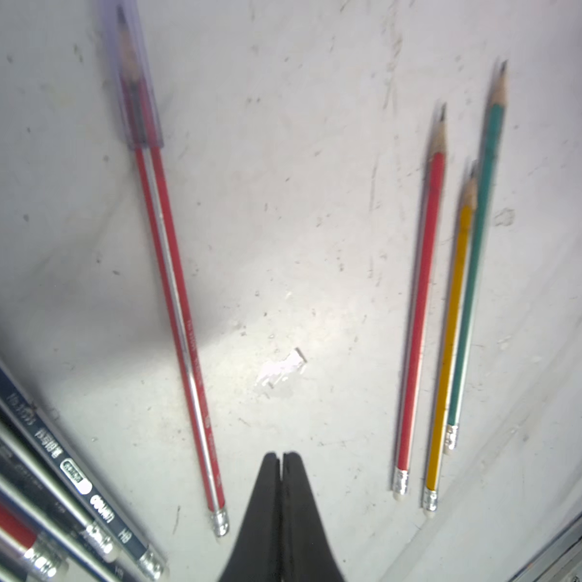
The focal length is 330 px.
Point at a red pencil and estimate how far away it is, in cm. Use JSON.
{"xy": [437, 148], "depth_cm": 14.2}
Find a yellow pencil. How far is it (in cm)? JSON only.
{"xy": [469, 192], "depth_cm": 15.3}
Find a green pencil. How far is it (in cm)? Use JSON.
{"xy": [498, 93], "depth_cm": 14.7}
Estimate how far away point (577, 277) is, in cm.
20.5
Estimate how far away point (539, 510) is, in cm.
25.8
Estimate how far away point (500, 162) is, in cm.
15.9
